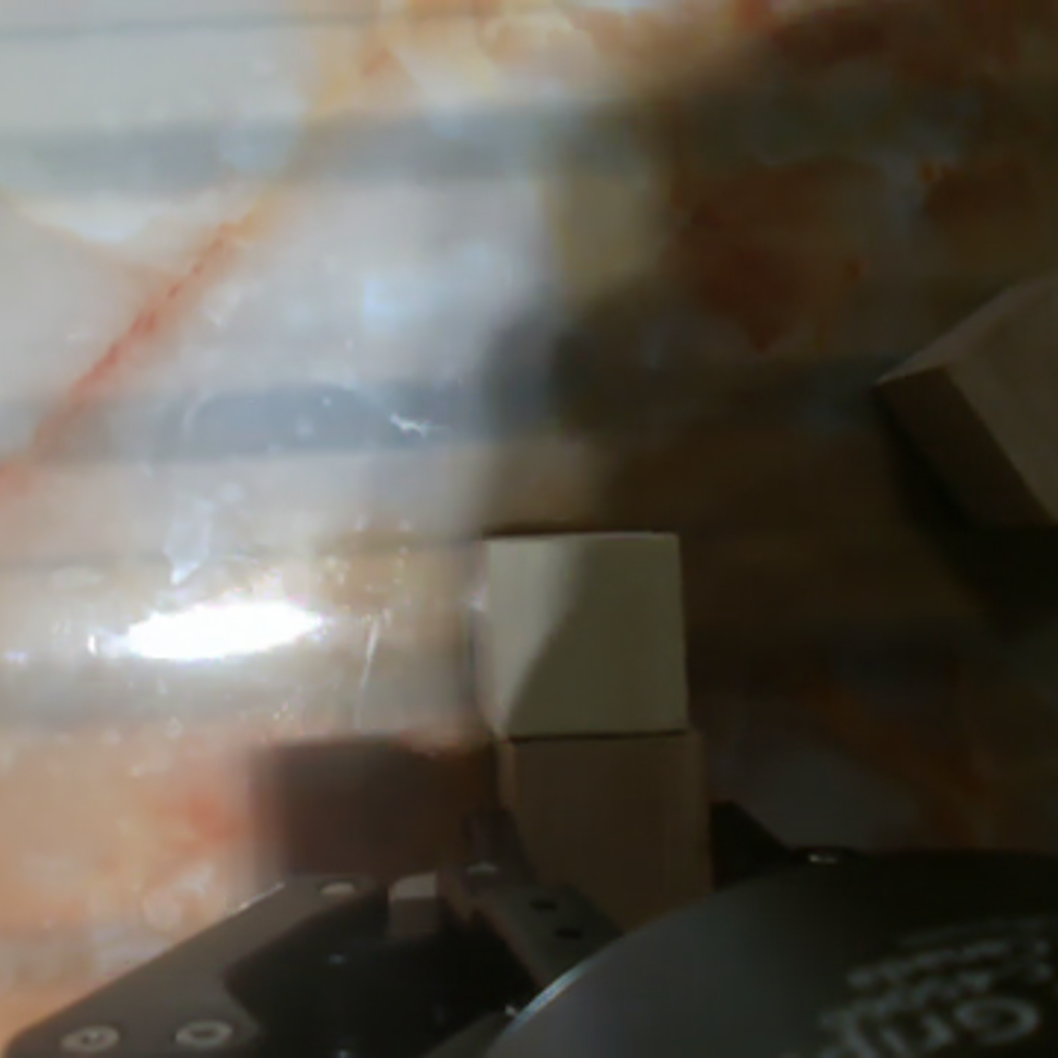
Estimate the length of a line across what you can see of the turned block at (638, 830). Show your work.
Actual size: about 2.8 cm
Endpoints: (521, 836), (706, 827)
Size in the image = sqrt((706 - 521)^2 + (836 - 827)^2) = 185 px
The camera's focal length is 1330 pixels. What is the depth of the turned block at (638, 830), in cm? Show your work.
Depth = focal length * actual size / size in the image = 1330 * 2.8 / 185 = 20.1 cm
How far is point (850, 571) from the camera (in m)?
0.230
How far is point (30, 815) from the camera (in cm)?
22.9
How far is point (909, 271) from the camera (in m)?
0.229
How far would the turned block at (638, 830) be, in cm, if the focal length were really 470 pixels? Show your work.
Depth = focal length * actual size / size in the image = 470 * 2.8 / 185 = 7.1 cm
